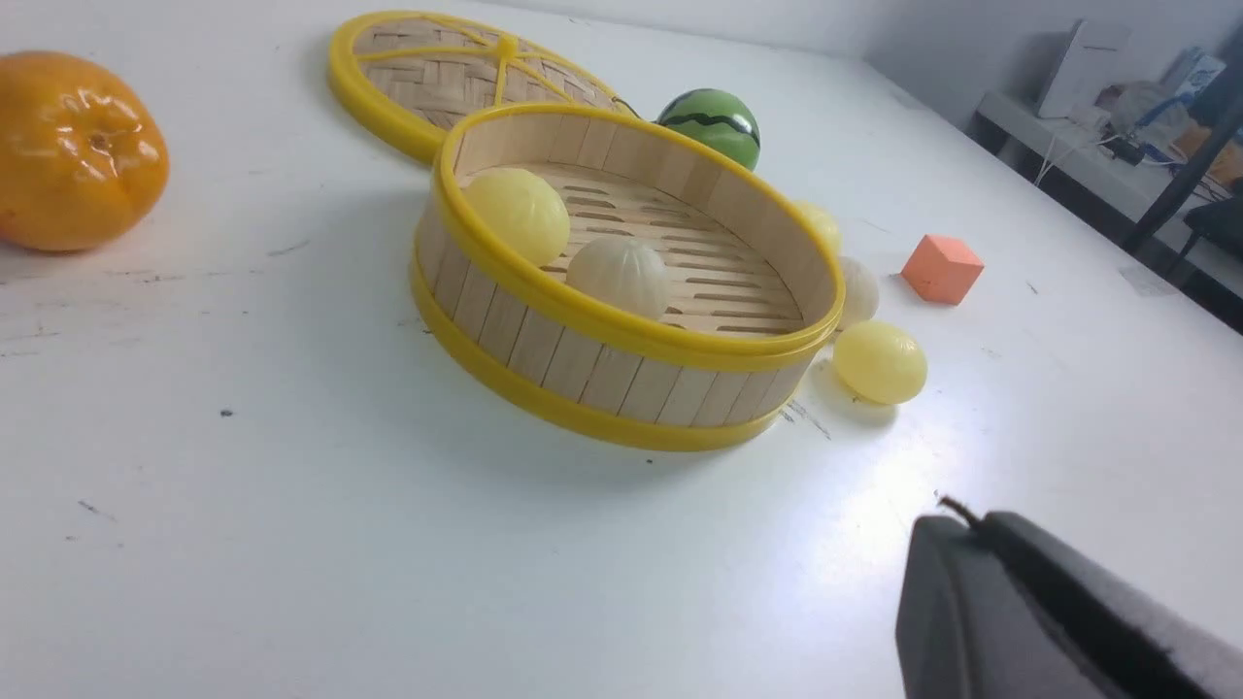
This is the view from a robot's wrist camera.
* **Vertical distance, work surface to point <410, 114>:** 2.0 cm.
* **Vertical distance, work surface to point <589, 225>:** 3.0 cm.
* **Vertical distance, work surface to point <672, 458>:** 0.0 cm.
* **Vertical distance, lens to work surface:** 26.2 cm.
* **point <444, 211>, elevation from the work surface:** 5.5 cm.
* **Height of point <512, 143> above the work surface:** 4.7 cm.
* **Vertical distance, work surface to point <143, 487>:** 0.0 cm.
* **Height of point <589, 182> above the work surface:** 3.2 cm.
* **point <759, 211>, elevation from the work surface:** 5.3 cm.
